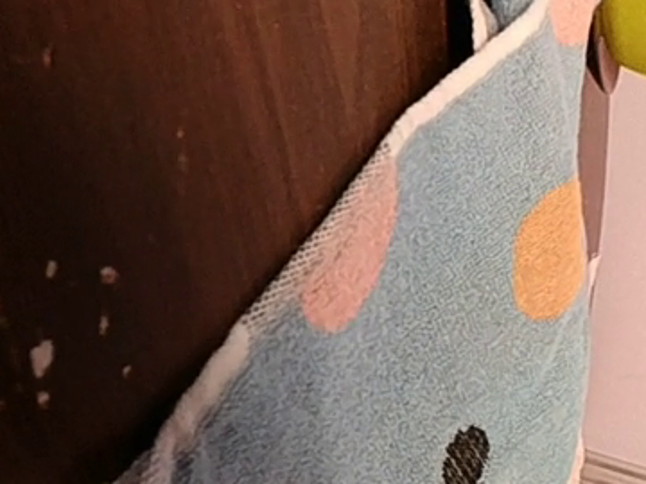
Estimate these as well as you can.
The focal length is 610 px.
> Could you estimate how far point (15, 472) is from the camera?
74 mm
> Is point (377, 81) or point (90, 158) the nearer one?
point (90, 158)
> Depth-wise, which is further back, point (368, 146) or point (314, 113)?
point (368, 146)
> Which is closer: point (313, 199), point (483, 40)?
point (313, 199)
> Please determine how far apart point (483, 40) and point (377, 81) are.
42 mm
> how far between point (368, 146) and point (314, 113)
24 mm
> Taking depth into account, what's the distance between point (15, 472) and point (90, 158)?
46 mm
